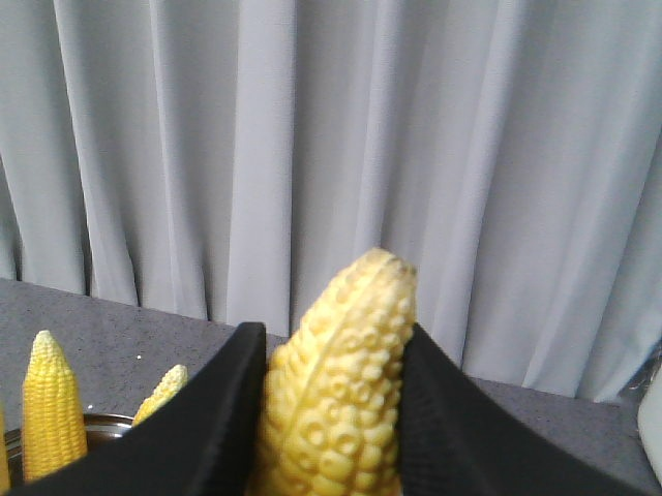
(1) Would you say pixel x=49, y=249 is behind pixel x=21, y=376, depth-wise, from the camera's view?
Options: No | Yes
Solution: Yes
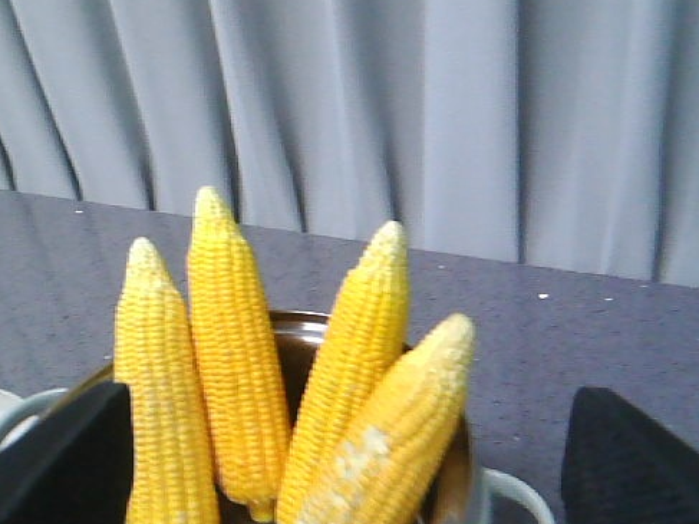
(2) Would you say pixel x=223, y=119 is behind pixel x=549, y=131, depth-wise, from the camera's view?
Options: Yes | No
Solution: Yes
